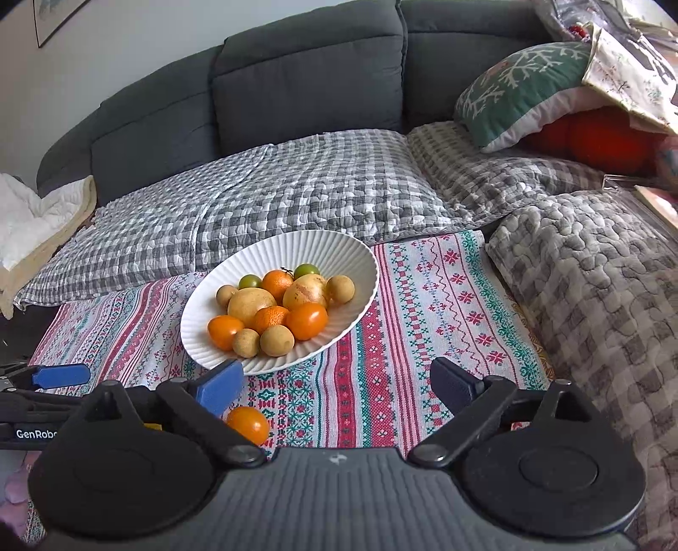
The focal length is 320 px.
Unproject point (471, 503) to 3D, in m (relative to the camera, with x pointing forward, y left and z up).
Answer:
(0.041, -0.023, -0.037)

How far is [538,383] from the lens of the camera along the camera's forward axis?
201 mm

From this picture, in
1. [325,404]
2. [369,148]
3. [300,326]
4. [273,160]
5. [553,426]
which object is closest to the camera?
[553,426]

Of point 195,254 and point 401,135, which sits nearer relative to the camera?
point 195,254

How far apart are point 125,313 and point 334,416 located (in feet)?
1.26

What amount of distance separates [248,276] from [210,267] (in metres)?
0.13

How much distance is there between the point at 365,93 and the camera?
71.1cm

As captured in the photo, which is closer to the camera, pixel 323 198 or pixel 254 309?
pixel 254 309

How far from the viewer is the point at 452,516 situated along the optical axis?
0.126 feet

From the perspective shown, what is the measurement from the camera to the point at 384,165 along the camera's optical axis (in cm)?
49.9

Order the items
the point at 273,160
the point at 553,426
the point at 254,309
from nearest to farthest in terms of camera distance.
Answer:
the point at 553,426 → the point at 254,309 → the point at 273,160

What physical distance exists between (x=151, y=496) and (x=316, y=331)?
229 mm

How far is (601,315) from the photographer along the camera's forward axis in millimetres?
181

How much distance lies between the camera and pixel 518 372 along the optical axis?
21.2 cm

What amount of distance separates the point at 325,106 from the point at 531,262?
687 mm

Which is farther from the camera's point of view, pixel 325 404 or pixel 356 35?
pixel 356 35

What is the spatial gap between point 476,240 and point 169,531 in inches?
13.89

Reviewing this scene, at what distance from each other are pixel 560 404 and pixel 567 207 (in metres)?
0.29

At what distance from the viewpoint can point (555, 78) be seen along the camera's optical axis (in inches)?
11.44

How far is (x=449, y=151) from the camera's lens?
52.3cm

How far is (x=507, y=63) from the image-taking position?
0.36 m

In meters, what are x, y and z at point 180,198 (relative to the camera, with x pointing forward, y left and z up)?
(0.580, 0.323, 0.186)

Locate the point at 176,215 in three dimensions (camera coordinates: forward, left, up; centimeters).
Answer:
(49.0, 27.9, 12.7)
